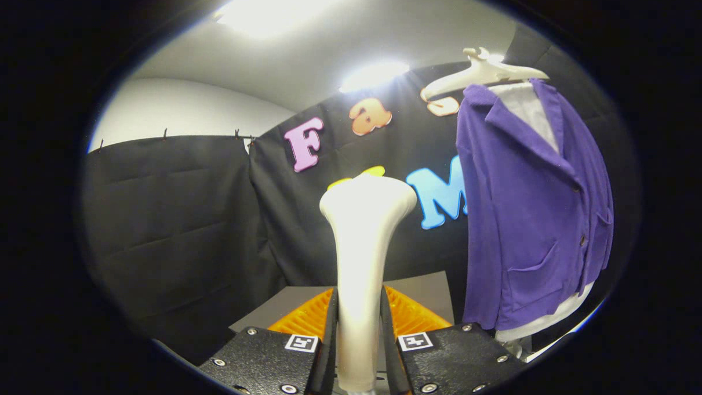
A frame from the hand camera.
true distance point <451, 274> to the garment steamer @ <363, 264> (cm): 83.0
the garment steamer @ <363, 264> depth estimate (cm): 12.9
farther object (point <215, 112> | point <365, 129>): point <215, 112>
